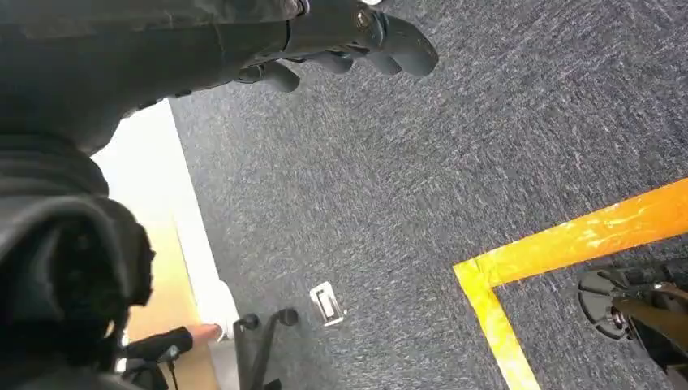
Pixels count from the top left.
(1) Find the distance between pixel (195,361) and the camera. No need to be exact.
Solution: 148 cm
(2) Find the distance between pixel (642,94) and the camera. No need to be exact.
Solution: 44 cm
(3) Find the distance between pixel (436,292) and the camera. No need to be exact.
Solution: 70 cm
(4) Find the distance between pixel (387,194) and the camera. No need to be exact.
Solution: 79 cm
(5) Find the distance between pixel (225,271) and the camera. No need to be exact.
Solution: 158 cm
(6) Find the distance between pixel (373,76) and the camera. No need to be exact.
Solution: 80 cm
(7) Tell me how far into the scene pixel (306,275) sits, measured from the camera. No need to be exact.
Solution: 107 cm
